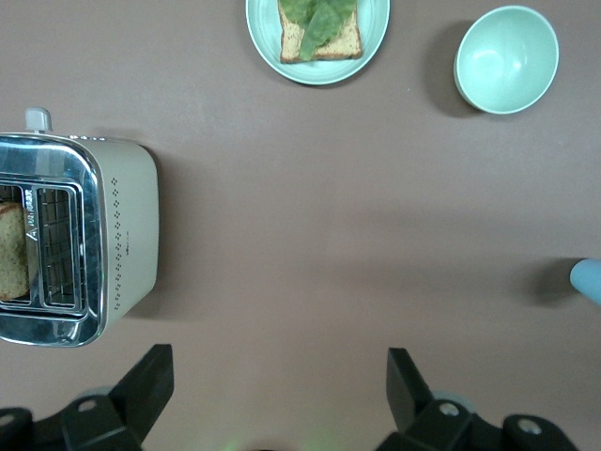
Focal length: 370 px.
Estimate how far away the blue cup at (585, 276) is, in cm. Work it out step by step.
True span ≈ 5.8 cm
Opposite edges: (585, 259), (585, 295)
Span in pixels = 295 - 259 = 36 px
Depth = focal length * true span / span in pixels = 370 * 5.8 / 36 = 59.6 cm
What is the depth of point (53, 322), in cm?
43.7
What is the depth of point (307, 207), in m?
0.581
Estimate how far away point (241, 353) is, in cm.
63.3
